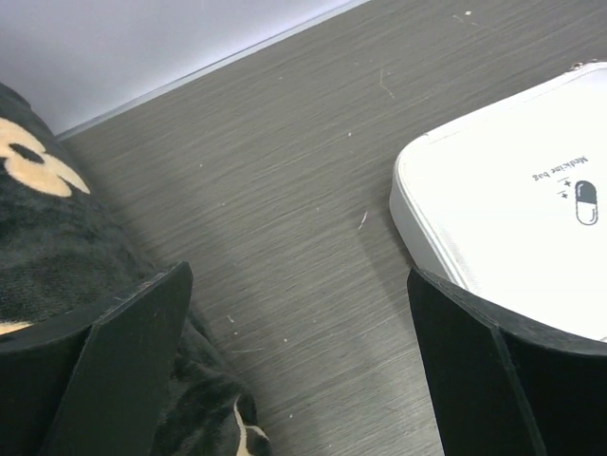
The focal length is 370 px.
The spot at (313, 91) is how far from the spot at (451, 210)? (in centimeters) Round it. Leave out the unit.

29

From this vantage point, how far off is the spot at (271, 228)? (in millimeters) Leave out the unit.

448

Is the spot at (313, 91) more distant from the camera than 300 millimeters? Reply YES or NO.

YES

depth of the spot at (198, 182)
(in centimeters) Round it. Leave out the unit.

49

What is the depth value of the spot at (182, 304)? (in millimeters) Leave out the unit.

140

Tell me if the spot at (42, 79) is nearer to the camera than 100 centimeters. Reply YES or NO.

YES

